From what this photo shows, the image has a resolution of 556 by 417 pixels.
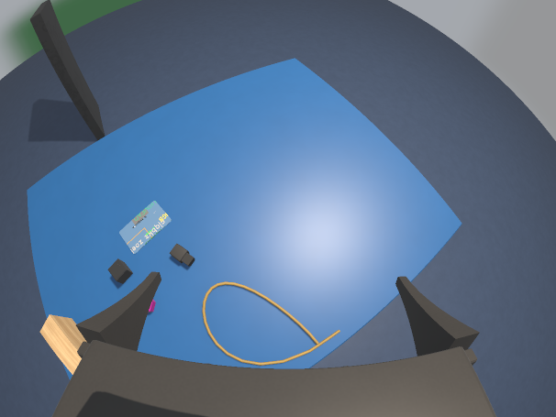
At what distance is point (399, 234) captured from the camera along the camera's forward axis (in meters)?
0.41

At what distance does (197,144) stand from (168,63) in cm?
191.2

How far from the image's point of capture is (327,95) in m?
0.56

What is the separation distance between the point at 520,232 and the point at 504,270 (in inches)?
17.53

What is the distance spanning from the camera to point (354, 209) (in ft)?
1.41

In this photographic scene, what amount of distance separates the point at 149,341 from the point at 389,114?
1.92 metres

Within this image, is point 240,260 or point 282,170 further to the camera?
point 282,170

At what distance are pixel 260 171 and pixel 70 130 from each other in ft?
6.33

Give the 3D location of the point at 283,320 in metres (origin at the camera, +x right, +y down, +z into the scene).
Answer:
(0.008, 0.159, 0.344)

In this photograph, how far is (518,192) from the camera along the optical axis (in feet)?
4.95

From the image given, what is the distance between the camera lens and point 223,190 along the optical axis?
16.91 inches

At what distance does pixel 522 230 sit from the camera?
1.34 meters

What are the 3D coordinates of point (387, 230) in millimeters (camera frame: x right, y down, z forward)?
(189, 38, 417)

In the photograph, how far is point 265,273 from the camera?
373 mm

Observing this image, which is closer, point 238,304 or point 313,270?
point 238,304

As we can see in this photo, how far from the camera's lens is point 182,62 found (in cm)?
182.4

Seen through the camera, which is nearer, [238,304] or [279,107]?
[238,304]
